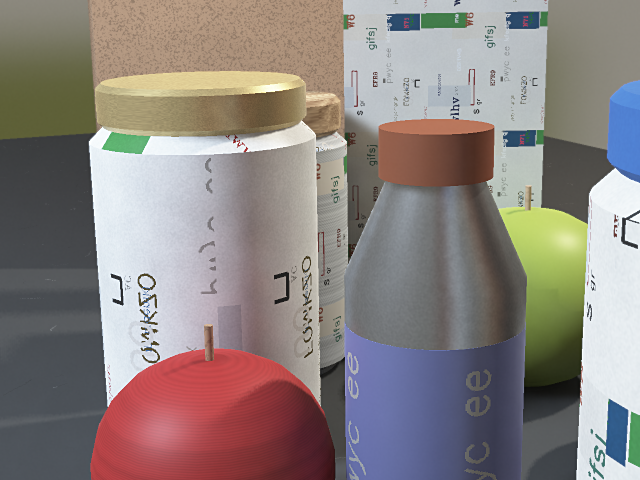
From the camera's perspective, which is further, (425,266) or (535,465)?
(535,465)

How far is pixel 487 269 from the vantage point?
26.1 cm

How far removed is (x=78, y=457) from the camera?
381 mm

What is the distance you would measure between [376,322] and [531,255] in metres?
0.157

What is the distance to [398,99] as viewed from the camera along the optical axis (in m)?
0.468

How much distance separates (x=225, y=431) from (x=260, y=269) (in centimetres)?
8.2

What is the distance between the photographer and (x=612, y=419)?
0.187m

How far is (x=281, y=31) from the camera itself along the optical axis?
2.047 feet

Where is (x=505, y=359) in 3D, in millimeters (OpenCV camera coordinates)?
(47, 31, 267)

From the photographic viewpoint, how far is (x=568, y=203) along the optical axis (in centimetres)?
79.5

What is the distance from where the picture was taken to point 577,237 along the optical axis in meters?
0.414

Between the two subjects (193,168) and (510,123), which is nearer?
(193,168)

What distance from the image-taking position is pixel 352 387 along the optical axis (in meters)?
0.279

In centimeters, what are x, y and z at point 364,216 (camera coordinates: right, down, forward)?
(2.1, -1.1, 48.2)

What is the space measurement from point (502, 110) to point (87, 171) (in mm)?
583

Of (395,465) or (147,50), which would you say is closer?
(395,465)
